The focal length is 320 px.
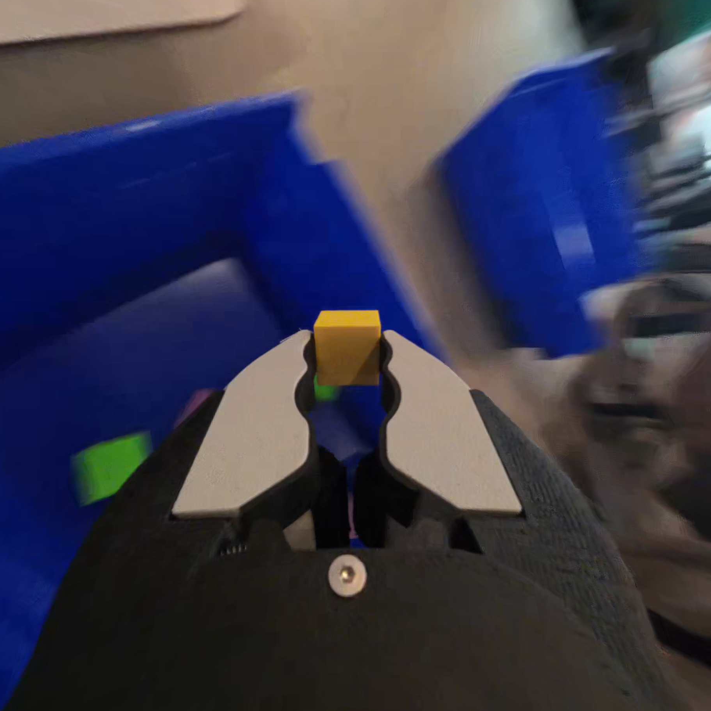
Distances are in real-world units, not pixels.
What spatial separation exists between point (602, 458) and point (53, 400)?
771 mm

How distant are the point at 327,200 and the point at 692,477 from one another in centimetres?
68.1

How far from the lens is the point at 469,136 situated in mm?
333

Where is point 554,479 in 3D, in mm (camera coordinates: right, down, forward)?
(43, 27, 69)

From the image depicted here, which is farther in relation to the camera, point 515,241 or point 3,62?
point 515,241

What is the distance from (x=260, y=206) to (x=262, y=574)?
20.9 centimetres

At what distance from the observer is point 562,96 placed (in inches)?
16.26

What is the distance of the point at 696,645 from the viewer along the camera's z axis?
12.52 inches

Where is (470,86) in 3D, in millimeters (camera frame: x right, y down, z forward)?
(148, -348, 416)

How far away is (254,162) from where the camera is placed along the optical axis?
17.6cm

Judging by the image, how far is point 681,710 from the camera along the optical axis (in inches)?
1.60

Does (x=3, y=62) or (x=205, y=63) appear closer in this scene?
(x=3, y=62)

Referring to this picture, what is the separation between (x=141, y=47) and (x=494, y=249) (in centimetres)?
35.9

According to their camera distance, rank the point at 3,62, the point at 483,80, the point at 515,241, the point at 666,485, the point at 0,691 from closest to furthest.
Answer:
the point at 0,691, the point at 3,62, the point at 515,241, the point at 483,80, the point at 666,485

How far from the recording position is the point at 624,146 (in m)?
1.530

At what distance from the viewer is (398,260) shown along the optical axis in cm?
32.4

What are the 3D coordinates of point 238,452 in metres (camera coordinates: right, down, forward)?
(-0.028, 0.023, 0.074)

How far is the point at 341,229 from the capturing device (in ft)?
0.587

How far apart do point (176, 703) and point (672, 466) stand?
2.557ft

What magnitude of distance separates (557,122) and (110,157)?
531mm

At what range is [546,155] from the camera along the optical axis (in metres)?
0.453

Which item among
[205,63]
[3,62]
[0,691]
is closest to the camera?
[0,691]
